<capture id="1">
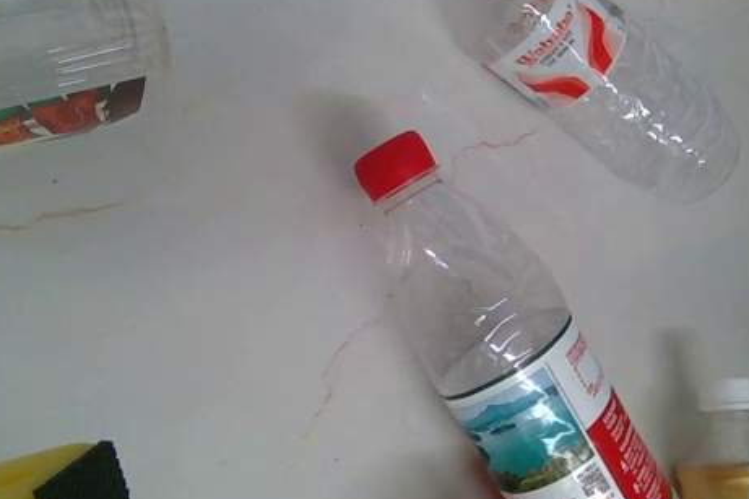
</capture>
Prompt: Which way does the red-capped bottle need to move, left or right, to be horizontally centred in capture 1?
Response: Left.

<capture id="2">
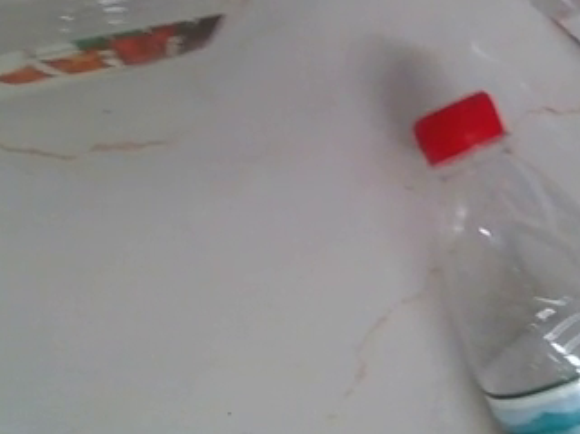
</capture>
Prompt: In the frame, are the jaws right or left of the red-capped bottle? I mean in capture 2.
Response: Left.

